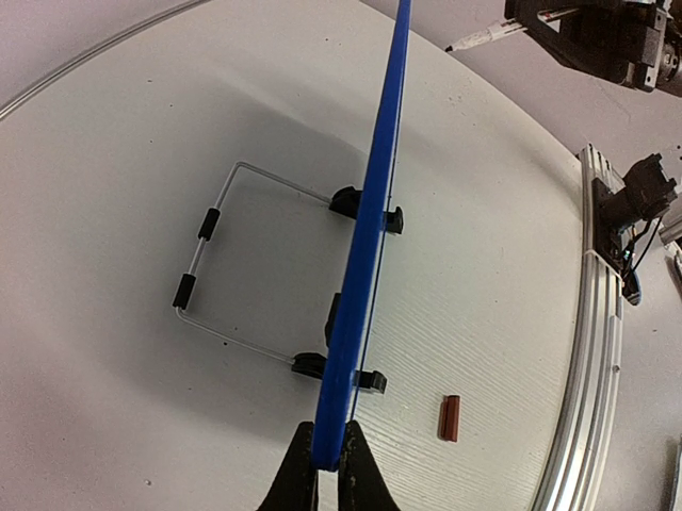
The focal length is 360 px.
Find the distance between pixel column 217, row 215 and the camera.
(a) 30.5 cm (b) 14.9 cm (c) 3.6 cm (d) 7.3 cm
a
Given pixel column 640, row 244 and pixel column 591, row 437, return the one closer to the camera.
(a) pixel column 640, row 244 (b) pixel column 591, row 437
b
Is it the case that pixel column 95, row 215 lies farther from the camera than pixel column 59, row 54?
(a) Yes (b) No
b
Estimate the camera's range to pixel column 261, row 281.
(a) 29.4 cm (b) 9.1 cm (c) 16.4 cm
a
